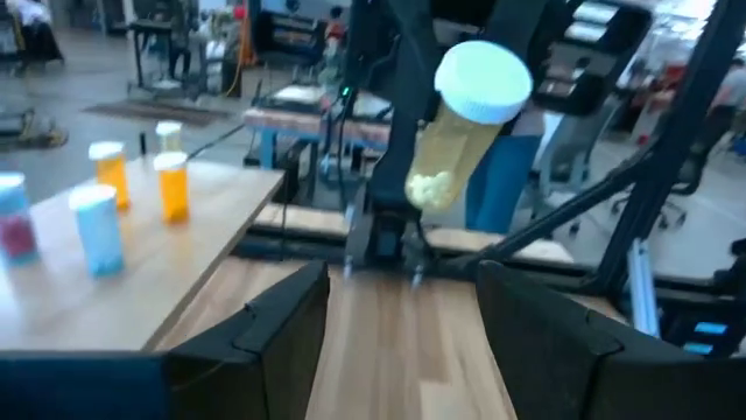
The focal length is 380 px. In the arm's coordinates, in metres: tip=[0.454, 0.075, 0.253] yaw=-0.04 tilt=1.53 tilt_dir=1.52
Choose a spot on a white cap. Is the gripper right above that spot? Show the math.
White cap: at (483, 76)
Spot straight below the gripper: below the picture
Error right in the picture ≈ 0.016 m
Error up in the picture ≈ 0.028 m
Picture right, in the arm's axes = (cos(yaw), sin(yaw)) = (cos(-0.04), sin(-0.04)) = (0.999, -0.040)
Picture up, in the arm's axes = (-sin(yaw), cos(yaw)) = (0.040, 0.999)
Move = error right × picture right + error up × picture up = 0.016 × (0.999, -0.040) + 0.028 × (0.040, 0.999) = (0.017, 0.027) m
New position = tip + move = (0.454, 0.075) + (0.017, 0.027) = (0.471, 0.102) m
Distance to move = √(0.017² + 0.027²) = 0.032 m
Lined up (within 0.02 m)? 0.032 ≥ 0.02, so no
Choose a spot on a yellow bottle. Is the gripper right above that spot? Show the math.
Yellow bottle: at (105, 151)
Spot straight below the gripper: below the picture
Error right in the picture ≈ -0.259 m
Error up in the picture ≈ 0.251 m
Picture right, in the arm's axes = (cos(yaw), sin(yaw)) = (cos(-0.04), sin(-0.04)) = (0.999, -0.040)
Picture up, in the arm's axes = (-sin(yaw), cos(yaw)) = (0.040, 0.999)
Move = error right × picture right + error up × picture up = -0.259 × (0.999, -0.040) + 0.251 × (0.040, 0.999) = (-0.249, 0.261) m
New position = tip + move = (0.454, 0.075) + (-0.249, 0.261) = (0.205, 0.336) m
Distance to move = √((-0.249)² + 0.261²) = 0.361 m
Lined up (within 0.02 m)? 0.361 ≥ 0.02, so no
